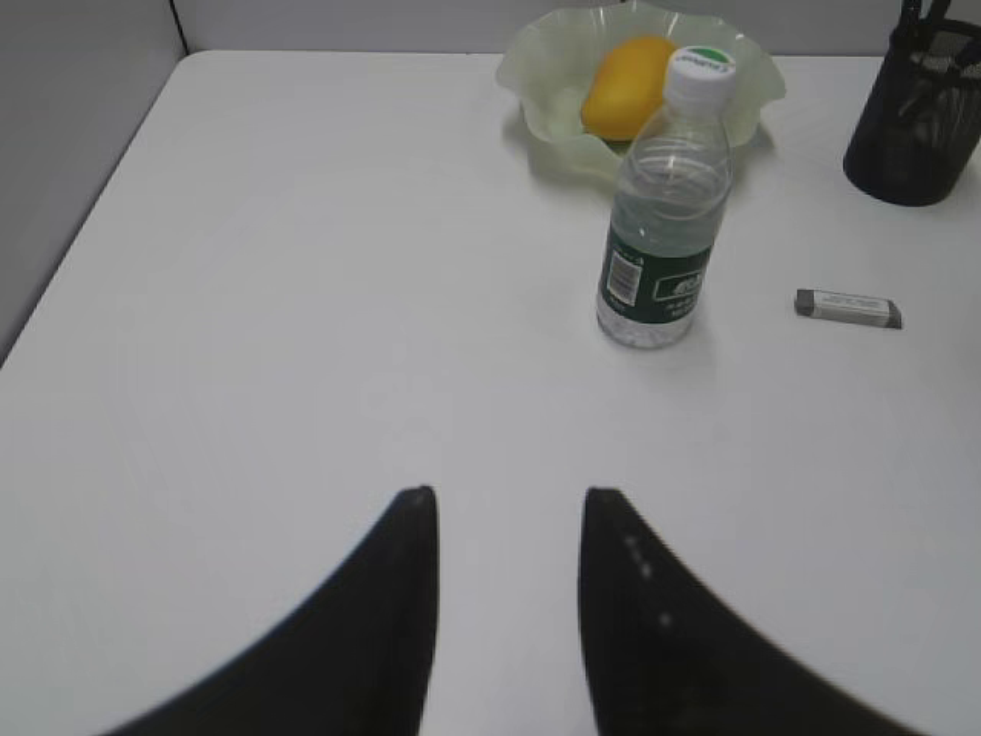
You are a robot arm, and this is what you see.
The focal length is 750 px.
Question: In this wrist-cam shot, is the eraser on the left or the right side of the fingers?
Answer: right

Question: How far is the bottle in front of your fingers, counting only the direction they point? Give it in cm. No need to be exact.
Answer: approx. 28 cm

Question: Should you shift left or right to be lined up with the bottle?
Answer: right

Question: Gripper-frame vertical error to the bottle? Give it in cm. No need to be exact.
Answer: up 2 cm

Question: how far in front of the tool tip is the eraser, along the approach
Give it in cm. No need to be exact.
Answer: approx. 35 cm

